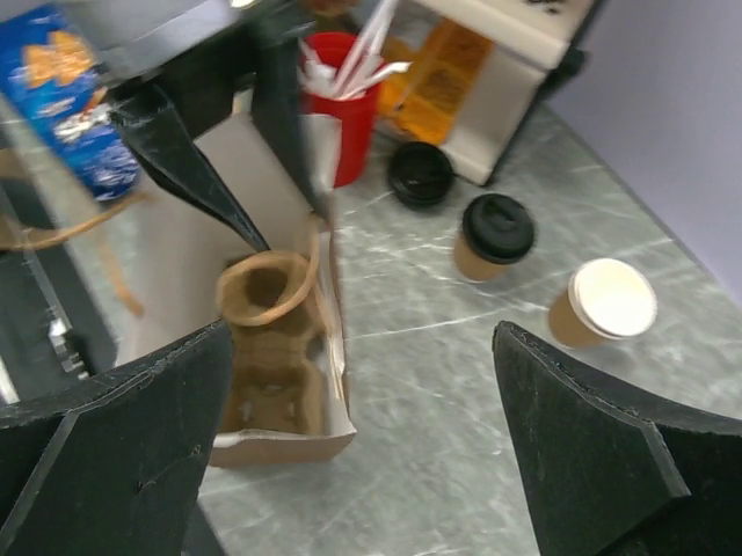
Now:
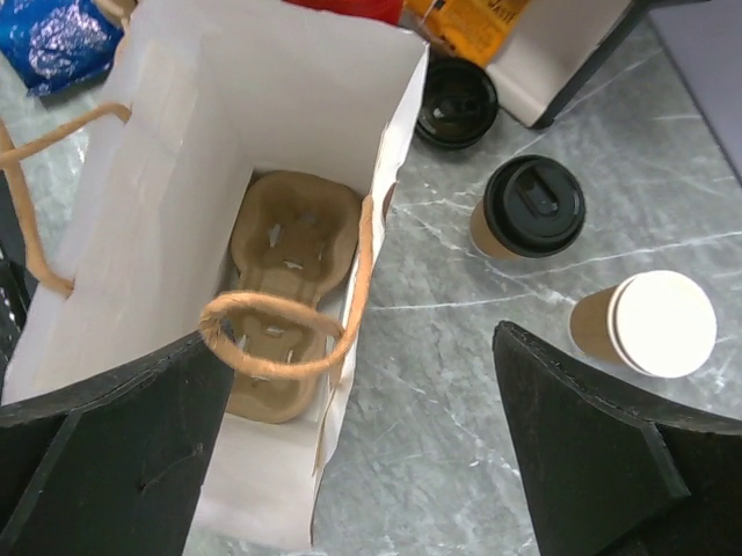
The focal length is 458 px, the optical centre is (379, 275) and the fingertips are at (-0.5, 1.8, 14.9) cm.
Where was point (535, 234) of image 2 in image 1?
[504, 244]
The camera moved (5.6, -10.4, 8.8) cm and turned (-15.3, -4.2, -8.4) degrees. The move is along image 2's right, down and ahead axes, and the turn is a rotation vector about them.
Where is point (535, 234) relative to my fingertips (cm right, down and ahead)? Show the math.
In image 1: (504, 244)
Lens distortion: small
With the camera's turn undone = (504, 244) rotated by (15.3, 4.2, 8.4) degrees = (561, 137)
Shift in y = 137 − 234 = -97 px
Pixels from centre = 137 − 275 = -138 px
Depth = (focal length × move down − pixels from centre × move ahead) ÷ shift = (458 × (-10.4) − (-138) × 8.8) ÷ (-97) = (-4763.2 − (-1214.4)) ÷ (-97) = -3548.8 ÷ (-97) = 36.6 cm
Right of the camera = (x − centre x) × depth ÷ focal length = (535 − 379) × 36.6 ÷ 458 = 12.5 cm
Down from the camera = (y − centre y) × depth ÷ focal length = (234 − 275) × 36.6 ÷ 458 = -3.3 cm
Offset = (right, down, depth) − fingertips = (12.5, -3.3, 36.6) − (-0.5, 1.8, 14.9) = (13.0, -5.1, 21.7) cm
Between the fingers? no
